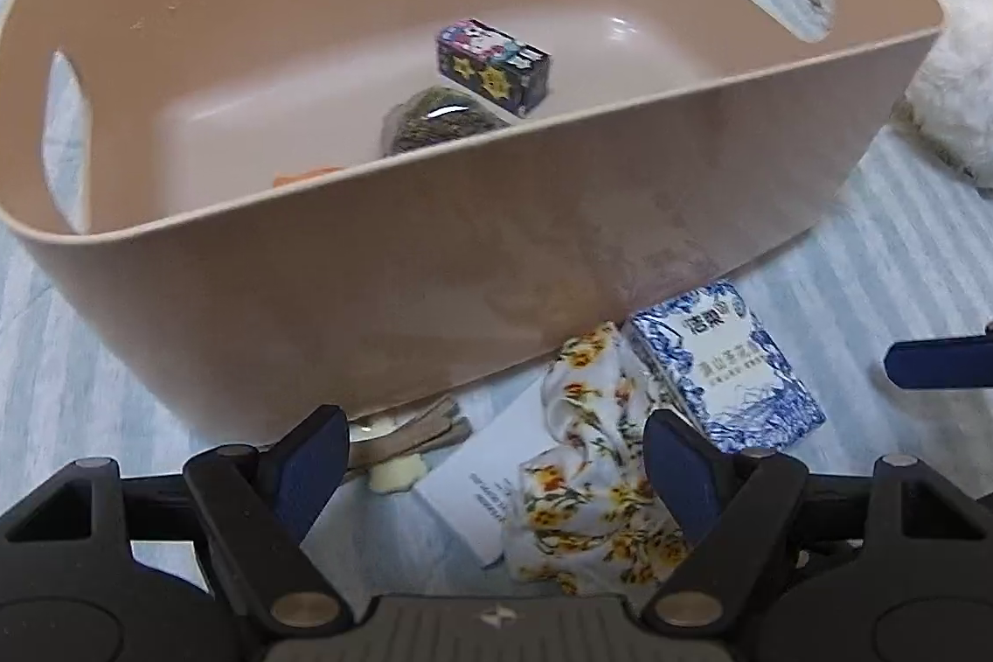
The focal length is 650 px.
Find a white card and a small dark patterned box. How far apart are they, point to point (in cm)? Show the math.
White card: pixel (488, 483), depth ≈ 18.4 cm
Small dark patterned box: pixel (492, 66), depth ≈ 27.7 cm
Difference across the image ≈ 15.0 cm
Depth difference = 27.7 - 18.4 = 9.3 cm
Distance = √(difference across the image² + depth difference²) = √(15.0² + 9.3²) = 17.6 cm
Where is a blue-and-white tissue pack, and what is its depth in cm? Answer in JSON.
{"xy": [724, 381], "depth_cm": 19.1}
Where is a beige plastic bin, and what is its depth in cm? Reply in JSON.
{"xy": [409, 251], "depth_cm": 12.5}
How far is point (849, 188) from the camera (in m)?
0.278
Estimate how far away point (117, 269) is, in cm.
9.7
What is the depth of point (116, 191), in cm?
19.9
